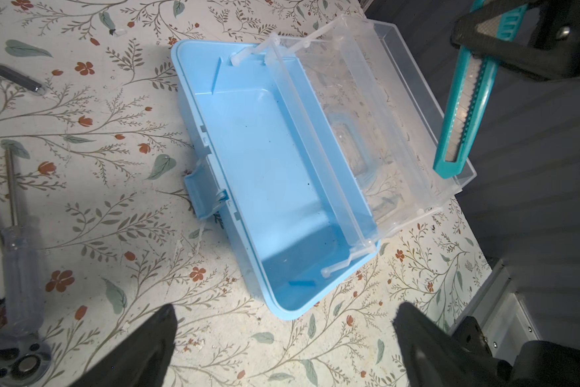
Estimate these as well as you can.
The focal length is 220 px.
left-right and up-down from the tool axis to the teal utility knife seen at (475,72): 0.156 metres right / 0.085 metres up.
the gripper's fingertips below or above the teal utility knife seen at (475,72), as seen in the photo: Below.
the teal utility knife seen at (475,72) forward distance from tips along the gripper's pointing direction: 0.138 metres.
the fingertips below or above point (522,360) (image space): Above.
